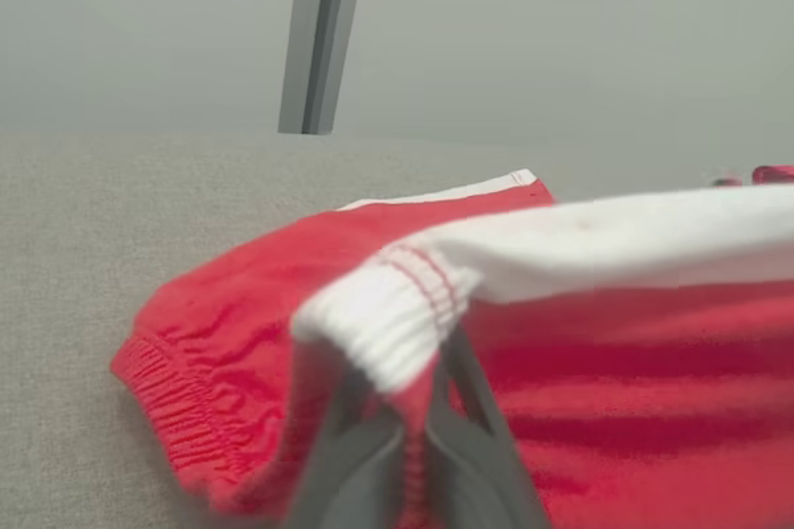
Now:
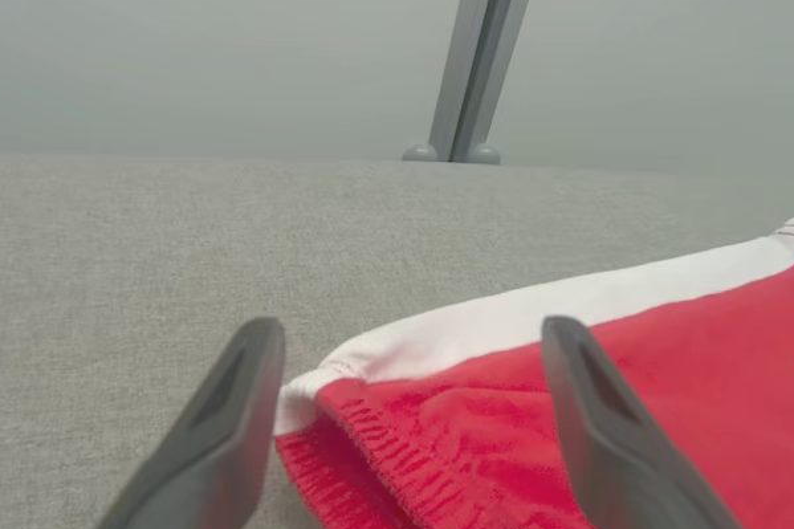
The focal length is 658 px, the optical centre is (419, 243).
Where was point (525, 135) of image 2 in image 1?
[368, 125]
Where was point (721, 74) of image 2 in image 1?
[538, 69]
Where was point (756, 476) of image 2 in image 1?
hidden
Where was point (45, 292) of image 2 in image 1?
out of view
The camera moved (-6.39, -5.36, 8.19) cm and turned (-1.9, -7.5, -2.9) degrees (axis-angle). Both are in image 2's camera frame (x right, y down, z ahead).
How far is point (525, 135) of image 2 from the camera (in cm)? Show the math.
In image 1: (368, 125)
Lens distortion: small
With the camera's turn undone = (368, 125) rotated by (1.9, 7.5, 2.9) degrees = (461, 102)
Disparity in x = 461 − 525 = -64 px
Pixels from centre = 461 − 419 = 42 px
Depth = (focal length × move right − pixels from centre × move ahead) ÷ disparity = (658 × (-6.39) − 42 × 8.19) ÷ (-64) = (-4204.62 − 343.98) ÷ (-64) = -4548.6 ÷ (-64) = 71.1 cm
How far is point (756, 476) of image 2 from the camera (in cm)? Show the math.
In image 1: hidden, so can't triangulate
Estimated depth ≈ 19.5 cm
